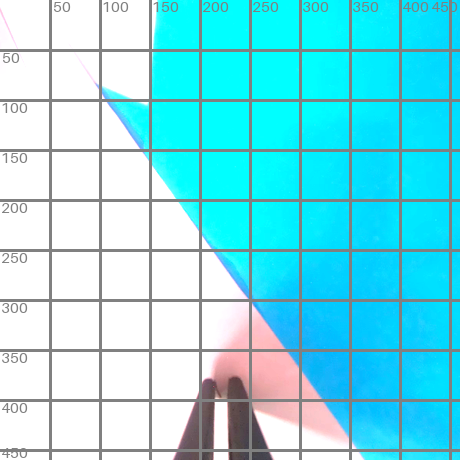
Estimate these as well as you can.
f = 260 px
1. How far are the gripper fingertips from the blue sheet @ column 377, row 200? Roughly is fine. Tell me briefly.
Approximately 8 cm.
